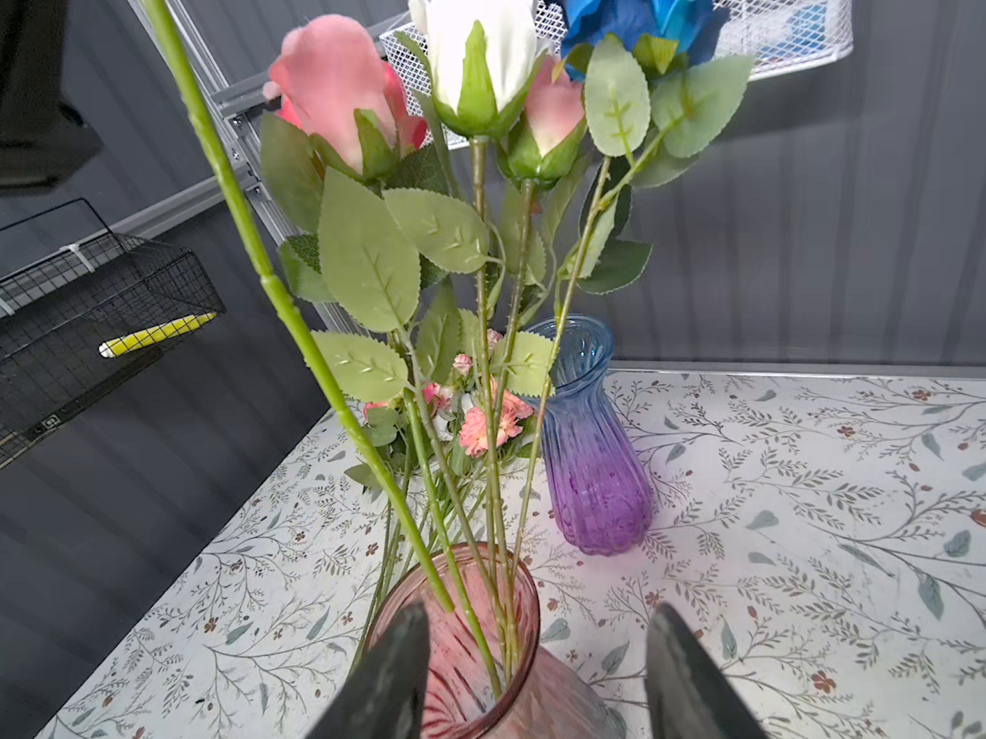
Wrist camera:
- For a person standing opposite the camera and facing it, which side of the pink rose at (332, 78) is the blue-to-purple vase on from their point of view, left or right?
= left
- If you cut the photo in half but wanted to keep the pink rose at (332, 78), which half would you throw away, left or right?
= right
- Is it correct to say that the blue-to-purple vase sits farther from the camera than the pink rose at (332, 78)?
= yes
